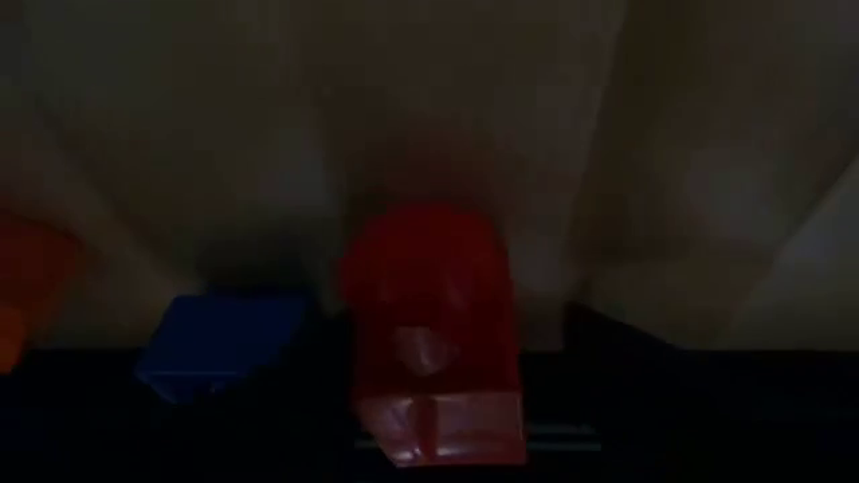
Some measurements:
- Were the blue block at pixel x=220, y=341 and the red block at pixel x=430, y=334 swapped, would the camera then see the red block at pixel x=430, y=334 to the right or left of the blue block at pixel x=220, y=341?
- Left.
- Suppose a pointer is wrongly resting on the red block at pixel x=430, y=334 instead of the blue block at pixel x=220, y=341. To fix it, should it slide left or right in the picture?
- Left.
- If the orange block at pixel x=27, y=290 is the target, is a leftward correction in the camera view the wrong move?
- No.
